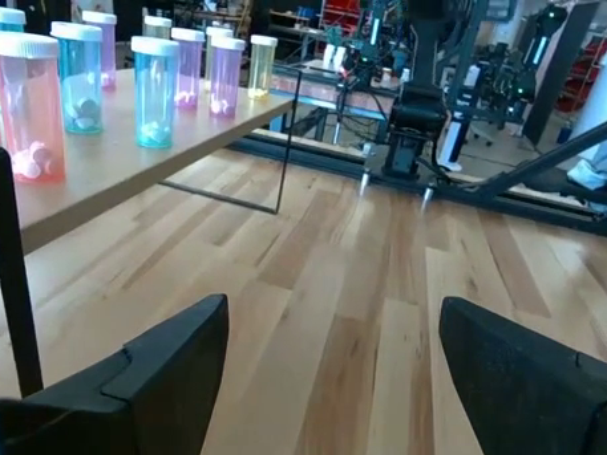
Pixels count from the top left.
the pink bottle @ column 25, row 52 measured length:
6.1 centimeters
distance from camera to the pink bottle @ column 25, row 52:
16.9 centimeters
